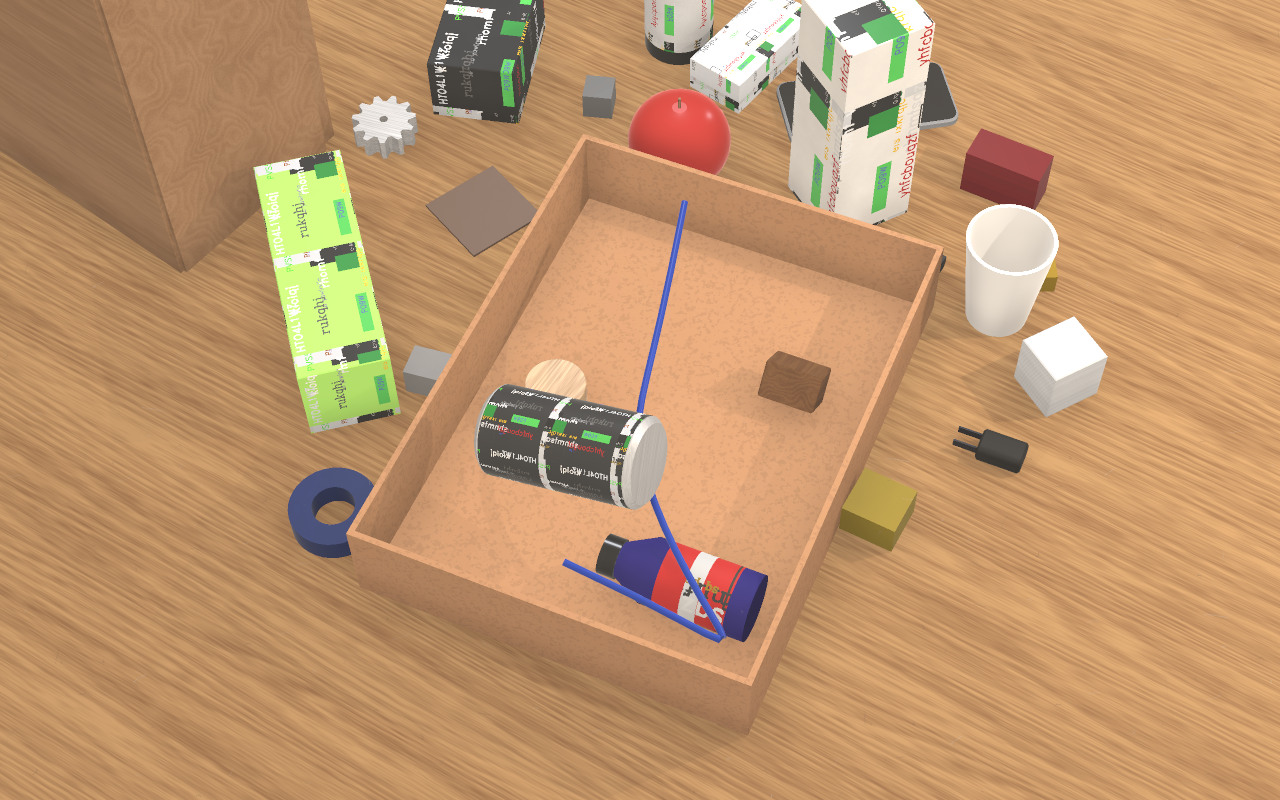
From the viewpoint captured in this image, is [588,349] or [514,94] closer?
[588,349]

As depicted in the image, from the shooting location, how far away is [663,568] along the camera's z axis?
1.394 meters

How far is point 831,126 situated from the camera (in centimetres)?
152.6

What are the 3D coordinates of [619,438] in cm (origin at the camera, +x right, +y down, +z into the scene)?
(-1.4, 2.6, 135.7)

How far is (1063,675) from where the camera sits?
1.401 m

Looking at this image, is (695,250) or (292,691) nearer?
(292,691)

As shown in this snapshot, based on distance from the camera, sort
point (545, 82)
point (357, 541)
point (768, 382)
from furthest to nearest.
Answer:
point (545, 82), point (768, 382), point (357, 541)

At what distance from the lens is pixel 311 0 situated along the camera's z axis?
1.788 metres

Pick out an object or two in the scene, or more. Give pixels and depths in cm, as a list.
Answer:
- gear [384, 126]: 167.5 cm

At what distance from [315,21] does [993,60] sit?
594 mm

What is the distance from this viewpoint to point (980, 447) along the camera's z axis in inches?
58.65

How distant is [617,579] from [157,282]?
47.2 centimetres

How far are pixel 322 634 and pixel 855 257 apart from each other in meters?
0.502

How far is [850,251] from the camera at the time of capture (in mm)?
1566

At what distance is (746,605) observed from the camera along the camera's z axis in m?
1.379

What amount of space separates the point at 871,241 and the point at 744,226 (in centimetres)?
10.8

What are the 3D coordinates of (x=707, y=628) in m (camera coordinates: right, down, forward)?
(0.047, 0.159, 1.401)

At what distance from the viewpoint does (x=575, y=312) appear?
158.3cm
